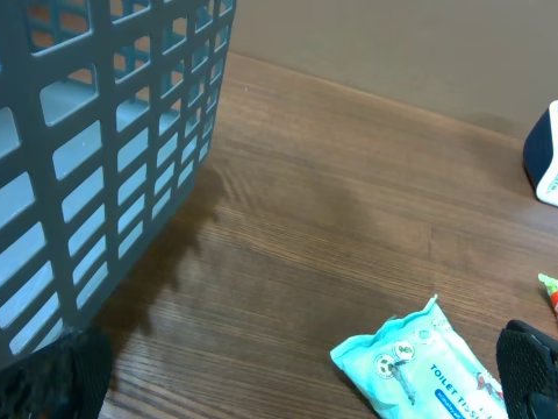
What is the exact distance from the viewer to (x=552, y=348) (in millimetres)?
74

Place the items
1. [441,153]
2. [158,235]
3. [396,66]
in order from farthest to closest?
[396,66] → [441,153] → [158,235]

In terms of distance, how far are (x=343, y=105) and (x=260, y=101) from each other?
120 millimetres

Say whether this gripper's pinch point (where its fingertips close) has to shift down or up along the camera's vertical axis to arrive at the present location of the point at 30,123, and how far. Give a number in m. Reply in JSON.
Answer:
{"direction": "up", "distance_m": 0.060}

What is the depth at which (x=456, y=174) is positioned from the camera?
44.8cm

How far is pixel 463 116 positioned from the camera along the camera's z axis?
1.856 feet

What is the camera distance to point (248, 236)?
12.53 inches

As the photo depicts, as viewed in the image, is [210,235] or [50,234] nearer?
[50,234]

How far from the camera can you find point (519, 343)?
8.1 centimetres

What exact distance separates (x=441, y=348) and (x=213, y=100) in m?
0.231

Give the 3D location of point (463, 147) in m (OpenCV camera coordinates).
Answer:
(0.254, -0.086, 0.501)

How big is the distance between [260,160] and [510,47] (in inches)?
15.20

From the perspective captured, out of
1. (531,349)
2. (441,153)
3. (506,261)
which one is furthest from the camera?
(441,153)

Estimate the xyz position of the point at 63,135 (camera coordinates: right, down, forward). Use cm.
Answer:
(-7.4, -2.5, 13.5)

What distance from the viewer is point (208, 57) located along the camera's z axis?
24.2cm

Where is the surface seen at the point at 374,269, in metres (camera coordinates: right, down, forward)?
(0.081, 0.050, 0.313)

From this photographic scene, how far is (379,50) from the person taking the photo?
1.781 feet

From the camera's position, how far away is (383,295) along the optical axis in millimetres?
295

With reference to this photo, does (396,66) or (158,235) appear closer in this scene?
(158,235)

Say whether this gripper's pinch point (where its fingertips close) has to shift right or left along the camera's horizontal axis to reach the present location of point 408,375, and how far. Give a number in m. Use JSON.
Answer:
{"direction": "right", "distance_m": 0.069}

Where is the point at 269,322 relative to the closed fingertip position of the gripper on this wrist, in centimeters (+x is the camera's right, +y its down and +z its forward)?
(-1.3, 4.4, 16.7)

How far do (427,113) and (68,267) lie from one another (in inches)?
21.04

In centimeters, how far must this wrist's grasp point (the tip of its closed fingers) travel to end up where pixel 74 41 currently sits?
11.5

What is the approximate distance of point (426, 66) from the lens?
53.8 centimetres

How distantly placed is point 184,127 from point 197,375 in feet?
0.502

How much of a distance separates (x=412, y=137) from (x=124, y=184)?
0.394 metres

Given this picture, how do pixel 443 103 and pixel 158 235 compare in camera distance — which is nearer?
pixel 158 235
